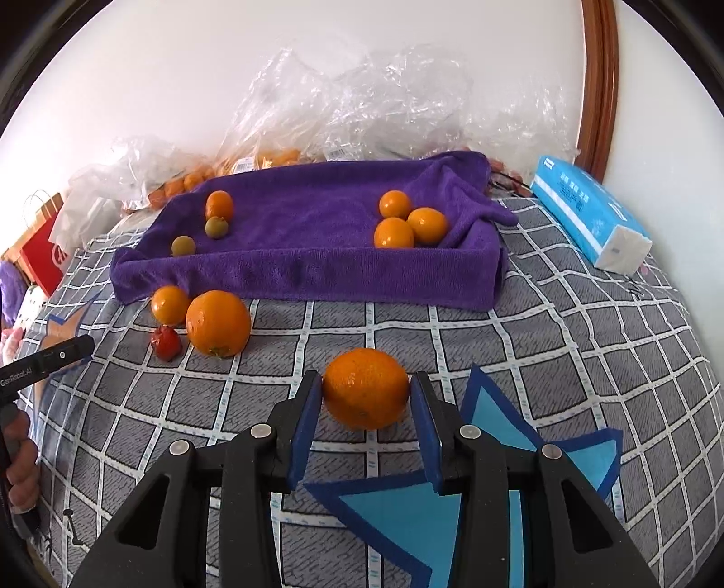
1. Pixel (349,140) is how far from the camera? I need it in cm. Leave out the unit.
32.7
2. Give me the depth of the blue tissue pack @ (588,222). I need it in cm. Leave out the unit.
19.9
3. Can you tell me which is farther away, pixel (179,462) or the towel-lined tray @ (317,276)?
towel-lined tray @ (317,276)
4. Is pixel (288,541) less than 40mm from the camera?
no
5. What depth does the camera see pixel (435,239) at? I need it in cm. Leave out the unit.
21.5
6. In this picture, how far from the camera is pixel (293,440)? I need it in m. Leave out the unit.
0.070
